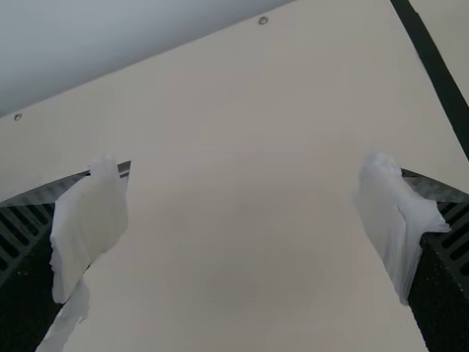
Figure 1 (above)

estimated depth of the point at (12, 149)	619 mm
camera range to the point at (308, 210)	347 mm
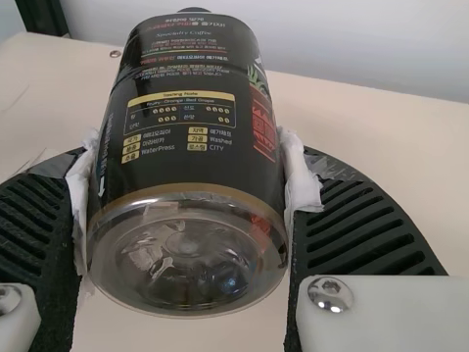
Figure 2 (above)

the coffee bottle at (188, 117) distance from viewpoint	101 mm
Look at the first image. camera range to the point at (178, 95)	516 mm
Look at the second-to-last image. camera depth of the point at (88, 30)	615 mm
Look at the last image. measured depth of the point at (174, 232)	95 mm
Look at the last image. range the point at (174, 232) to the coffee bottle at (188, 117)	30 mm
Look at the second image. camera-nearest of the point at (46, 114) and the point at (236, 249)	the point at (236, 249)
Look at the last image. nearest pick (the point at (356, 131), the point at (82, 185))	the point at (82, 185)
